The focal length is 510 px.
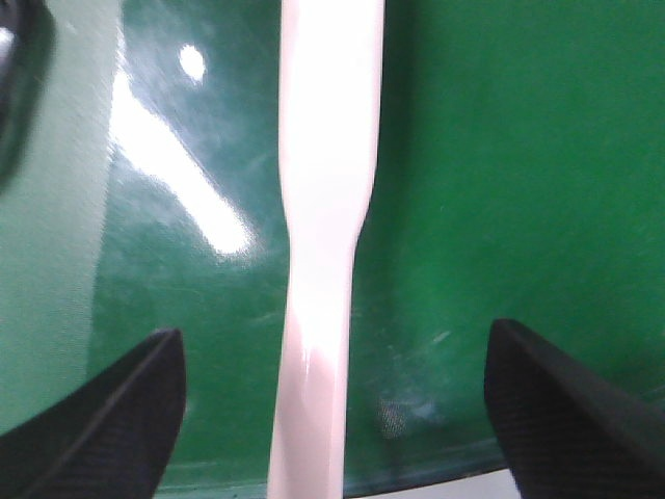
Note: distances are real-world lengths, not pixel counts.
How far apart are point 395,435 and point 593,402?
18.2cm

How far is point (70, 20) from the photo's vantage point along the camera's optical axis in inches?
9.98

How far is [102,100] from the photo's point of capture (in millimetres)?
254

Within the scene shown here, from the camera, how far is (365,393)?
9.91 inches

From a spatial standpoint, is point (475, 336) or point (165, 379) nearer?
point (165, 379)

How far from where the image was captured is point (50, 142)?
0.838 ft

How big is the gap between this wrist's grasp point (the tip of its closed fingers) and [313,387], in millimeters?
68

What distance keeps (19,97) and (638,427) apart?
28.4cm

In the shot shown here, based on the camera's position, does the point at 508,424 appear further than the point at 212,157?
No

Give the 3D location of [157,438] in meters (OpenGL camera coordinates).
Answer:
(-0.033, -0.039, -0.097)

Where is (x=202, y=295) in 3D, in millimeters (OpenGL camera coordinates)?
(-65, -32, -254)

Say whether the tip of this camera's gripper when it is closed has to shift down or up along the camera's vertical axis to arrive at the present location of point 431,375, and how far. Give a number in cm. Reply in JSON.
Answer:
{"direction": "down", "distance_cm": 4.0}

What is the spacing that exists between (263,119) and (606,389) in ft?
0.651

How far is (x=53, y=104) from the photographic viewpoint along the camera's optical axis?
255 millimetres

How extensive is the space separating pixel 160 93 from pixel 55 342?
13.4 cm

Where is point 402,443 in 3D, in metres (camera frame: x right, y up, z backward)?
(0.034, -0.103, -0.250)

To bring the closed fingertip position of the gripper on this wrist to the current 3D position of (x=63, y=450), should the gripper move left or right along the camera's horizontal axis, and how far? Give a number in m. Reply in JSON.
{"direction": "left", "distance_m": 0.036}

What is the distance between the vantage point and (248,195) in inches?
9.92

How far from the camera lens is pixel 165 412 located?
0.329 feet

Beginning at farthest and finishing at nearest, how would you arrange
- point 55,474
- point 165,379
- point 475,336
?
point 475,336, point 165,379, point 55,474

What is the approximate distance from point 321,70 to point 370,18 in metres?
0.026

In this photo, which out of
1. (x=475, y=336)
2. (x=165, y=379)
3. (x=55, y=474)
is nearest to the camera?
(x=55, y=474)

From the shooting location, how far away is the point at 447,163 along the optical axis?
24.9cm

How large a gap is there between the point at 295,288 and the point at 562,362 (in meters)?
0.107

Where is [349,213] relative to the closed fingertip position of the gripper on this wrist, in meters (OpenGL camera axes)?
(0.006, 0.037, -0.071)

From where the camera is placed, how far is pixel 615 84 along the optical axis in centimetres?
24.8

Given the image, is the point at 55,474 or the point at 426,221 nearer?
the point at 55,474
